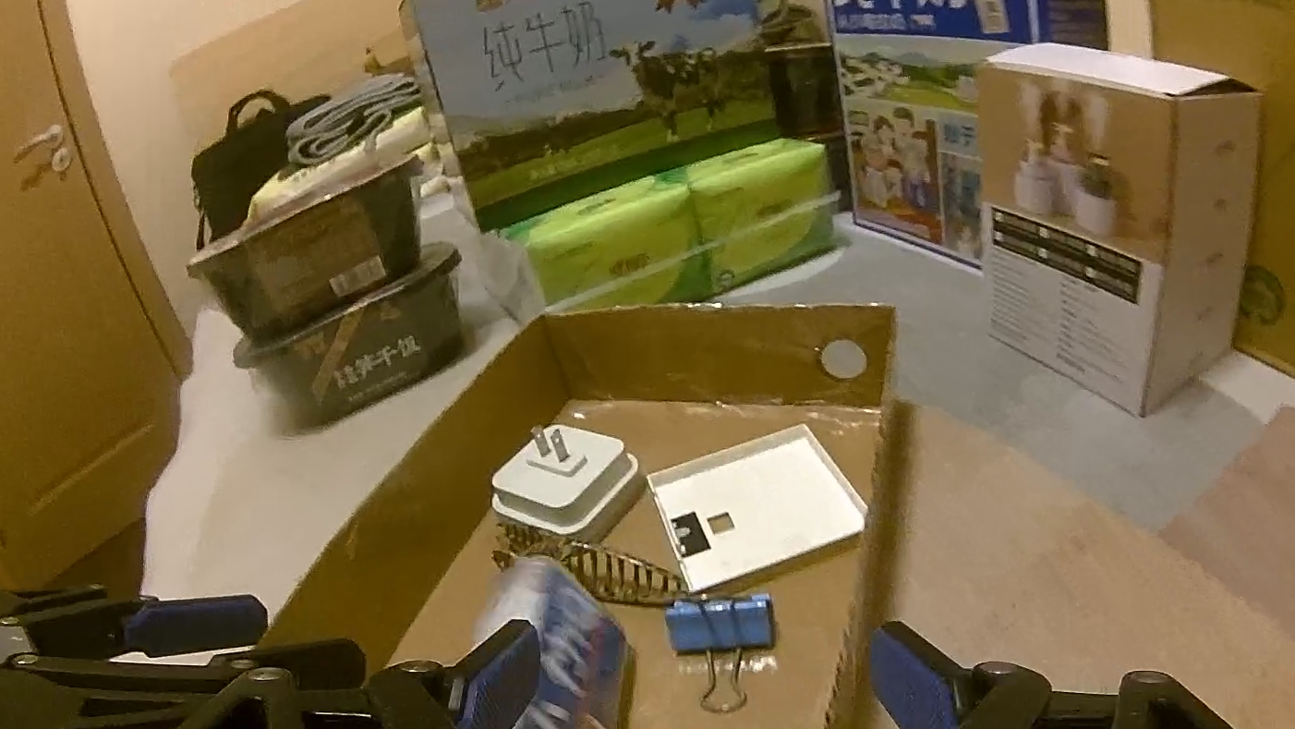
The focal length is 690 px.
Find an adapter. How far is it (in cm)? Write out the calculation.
Location: (571, 480)
Edges: (506, 463), (634, 500)
Span in the image = sqrt((634 - 506)**2 + (500 - 463)**2) = 133 px
True span ~ 6.9 cm
Distance from the camera = focal length * true span / span in the image = 690 * 6.9 / 133 = 35.8 cm
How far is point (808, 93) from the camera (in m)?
0.56
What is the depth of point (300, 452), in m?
0.47
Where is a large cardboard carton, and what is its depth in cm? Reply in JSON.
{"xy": [684, 384], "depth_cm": 40.3}
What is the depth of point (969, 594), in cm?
26.8
